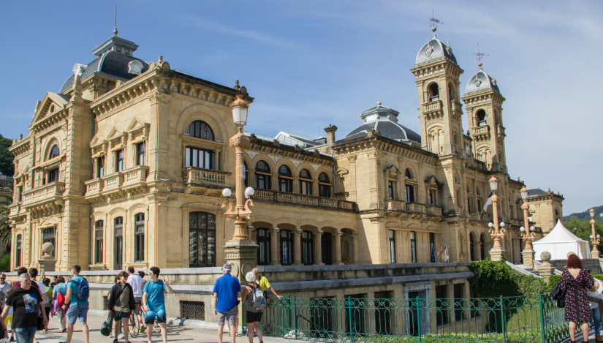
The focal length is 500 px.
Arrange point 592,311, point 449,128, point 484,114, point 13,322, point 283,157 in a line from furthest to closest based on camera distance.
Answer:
point 484,114, point 449,128, point 283,157, point 592,311, point 13,322

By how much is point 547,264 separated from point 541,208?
43.9 meters

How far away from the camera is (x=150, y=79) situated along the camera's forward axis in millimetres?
24266

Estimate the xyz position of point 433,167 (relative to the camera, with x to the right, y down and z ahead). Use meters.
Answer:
(11.71, -0.39, 44.41)

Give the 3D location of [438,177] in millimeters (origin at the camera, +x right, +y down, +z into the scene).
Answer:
(12302, 523, 44656)

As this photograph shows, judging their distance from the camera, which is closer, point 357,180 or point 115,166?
point 115,166

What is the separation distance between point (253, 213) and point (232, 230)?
4590mm

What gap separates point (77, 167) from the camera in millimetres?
28141

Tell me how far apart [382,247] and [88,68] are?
23.2 meters

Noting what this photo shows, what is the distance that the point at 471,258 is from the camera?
4706 cm

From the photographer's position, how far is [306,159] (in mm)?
37469

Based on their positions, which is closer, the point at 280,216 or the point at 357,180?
the point at 280,216

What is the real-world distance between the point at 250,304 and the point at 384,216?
26.1 meters

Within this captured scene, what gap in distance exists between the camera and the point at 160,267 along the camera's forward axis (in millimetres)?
22688

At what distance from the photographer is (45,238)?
30.2 metres

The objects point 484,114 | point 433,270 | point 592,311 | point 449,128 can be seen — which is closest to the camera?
point 592,311

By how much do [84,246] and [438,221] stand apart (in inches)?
1126

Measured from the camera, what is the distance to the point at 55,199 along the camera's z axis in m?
27.7

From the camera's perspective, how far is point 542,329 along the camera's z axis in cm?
1080

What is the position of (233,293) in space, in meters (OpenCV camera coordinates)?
(-1.55, 2.79, 11.41)

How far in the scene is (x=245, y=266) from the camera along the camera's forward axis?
568 inches

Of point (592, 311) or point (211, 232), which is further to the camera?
point (211, 232)

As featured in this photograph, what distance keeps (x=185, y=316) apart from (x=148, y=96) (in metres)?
12.1
